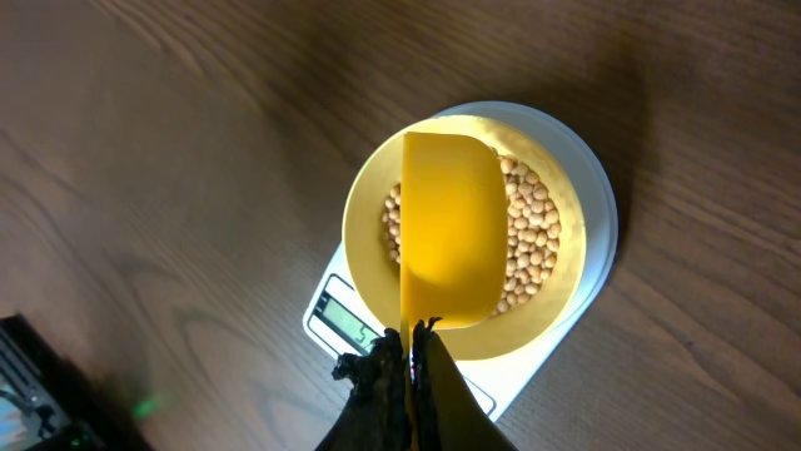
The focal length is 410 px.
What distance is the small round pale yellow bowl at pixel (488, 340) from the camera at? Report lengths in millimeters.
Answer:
Somewhere near 206 mm.
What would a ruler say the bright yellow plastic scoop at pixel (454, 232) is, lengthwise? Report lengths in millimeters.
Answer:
57 mm, roughly.
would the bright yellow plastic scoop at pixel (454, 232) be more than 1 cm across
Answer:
yes
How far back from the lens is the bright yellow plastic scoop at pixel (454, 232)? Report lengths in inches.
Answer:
About 4 in.
